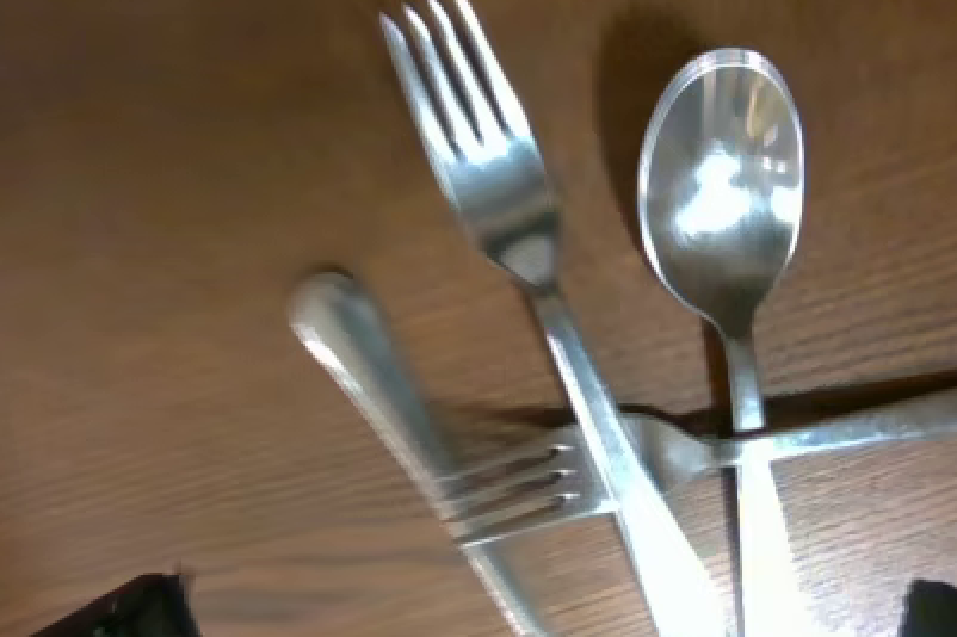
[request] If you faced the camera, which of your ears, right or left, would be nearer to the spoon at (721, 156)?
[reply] left
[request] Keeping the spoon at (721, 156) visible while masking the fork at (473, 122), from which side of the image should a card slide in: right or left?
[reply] left
